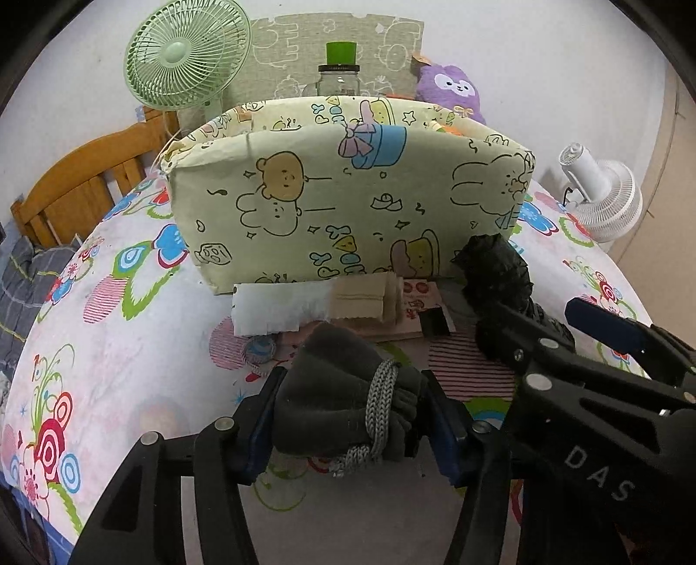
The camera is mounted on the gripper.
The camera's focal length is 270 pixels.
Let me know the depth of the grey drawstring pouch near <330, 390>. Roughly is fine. Around 9 centimetres.
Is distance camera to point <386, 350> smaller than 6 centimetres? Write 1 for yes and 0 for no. 0
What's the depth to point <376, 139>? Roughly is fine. Close to 10 centimetres.
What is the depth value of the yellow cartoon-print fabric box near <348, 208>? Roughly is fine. Roughly 12 centimetres.
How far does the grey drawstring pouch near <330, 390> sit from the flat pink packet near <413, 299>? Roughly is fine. It's about 8 centimetres.
